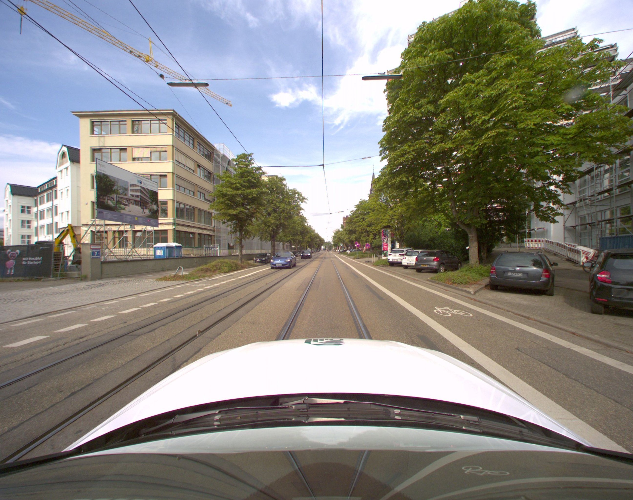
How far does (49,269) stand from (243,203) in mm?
14472

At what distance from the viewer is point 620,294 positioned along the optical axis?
514cm

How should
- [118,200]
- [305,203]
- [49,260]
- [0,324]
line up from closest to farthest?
[0,324] → [49,260] → [118,200] → [305,203]

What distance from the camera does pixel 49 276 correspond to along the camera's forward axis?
12983mm

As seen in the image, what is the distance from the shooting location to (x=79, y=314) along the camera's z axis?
610 centimetres

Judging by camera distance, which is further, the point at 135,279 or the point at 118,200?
the point at 118,200

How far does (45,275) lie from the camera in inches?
503

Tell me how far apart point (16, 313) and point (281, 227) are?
35.1 meters

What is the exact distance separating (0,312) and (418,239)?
3344 cm

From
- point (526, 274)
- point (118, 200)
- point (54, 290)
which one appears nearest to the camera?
point (526, 274)

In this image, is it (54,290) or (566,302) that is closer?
(566,302)

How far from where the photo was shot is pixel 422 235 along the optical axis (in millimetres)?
30589

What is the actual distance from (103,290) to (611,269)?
16.7 m

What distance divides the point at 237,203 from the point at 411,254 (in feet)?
52.4

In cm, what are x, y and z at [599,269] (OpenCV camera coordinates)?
(646, 48, 549)

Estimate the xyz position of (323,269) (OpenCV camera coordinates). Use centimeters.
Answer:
(17, 163, 1850)

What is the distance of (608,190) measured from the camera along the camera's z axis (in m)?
16.4

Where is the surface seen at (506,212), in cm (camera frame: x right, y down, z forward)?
(1294, -246, 1648)

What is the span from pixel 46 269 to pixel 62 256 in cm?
252

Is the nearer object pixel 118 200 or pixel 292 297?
pixel 292 297

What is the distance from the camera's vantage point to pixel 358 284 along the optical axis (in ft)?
34.7

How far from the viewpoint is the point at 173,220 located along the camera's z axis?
110 feet

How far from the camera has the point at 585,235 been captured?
20877 millimetres
